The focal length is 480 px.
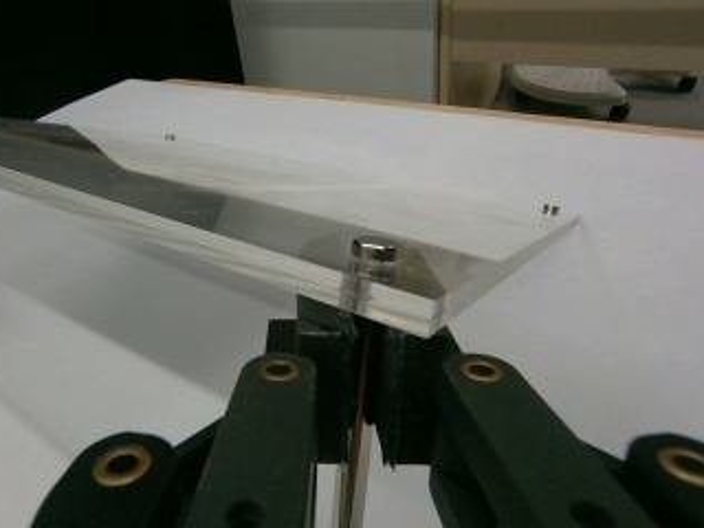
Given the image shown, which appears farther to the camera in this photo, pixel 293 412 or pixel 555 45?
pixel 555 45

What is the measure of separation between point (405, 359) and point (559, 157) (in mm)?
296

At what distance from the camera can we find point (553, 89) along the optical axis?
1.643 meters

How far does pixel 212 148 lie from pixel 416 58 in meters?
1.225

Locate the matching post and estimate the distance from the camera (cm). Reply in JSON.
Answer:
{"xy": [375, 251], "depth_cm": 8.9}

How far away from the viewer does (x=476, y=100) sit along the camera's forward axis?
1695 millimetres

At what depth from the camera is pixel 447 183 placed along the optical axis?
31.6 cm

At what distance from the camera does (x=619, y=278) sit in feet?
0.779

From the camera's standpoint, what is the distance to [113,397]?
20.3 cm

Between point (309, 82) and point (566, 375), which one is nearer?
point (566, 375)

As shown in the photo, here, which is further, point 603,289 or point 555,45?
point 555,45

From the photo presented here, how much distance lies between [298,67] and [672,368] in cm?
166.3

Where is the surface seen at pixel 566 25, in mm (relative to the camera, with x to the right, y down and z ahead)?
(503, -564, 1170)

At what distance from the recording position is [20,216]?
33.8 centimetres

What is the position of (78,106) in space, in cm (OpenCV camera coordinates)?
(-32.2, -18.5, 53.2)

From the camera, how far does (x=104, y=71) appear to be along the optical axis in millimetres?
1039

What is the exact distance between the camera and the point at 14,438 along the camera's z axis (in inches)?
7.43

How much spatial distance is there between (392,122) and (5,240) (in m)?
0.306
